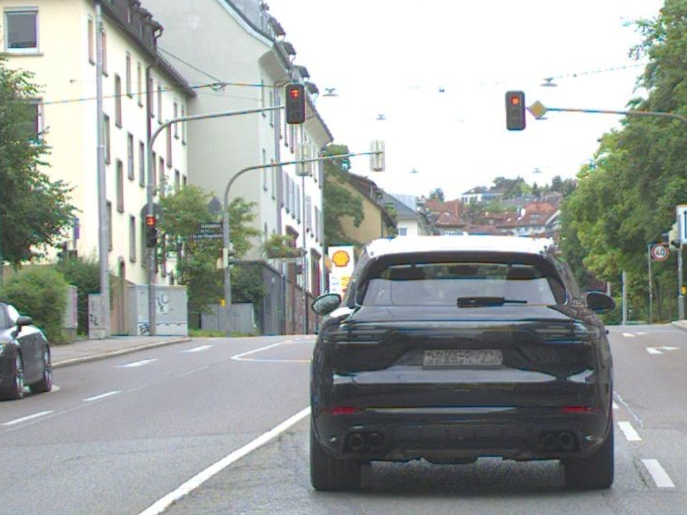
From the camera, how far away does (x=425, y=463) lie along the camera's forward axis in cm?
2020

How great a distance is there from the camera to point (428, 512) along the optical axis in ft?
61.7

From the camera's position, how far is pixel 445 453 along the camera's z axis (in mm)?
19553

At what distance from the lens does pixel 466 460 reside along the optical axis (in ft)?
64.6

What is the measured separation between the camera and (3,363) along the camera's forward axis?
40390 millimetres

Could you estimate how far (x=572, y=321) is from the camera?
1958 centimetres

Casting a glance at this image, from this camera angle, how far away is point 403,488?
807 inches

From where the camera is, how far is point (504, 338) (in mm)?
19453

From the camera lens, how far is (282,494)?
2040 cm
